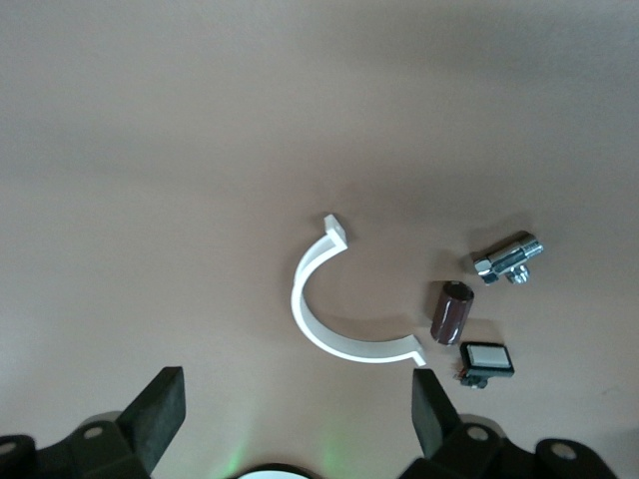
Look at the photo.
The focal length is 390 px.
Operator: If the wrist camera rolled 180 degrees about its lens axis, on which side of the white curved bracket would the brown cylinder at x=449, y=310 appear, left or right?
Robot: left
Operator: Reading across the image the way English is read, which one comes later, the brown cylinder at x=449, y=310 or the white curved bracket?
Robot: the brown cylinder
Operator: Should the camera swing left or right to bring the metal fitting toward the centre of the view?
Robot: right
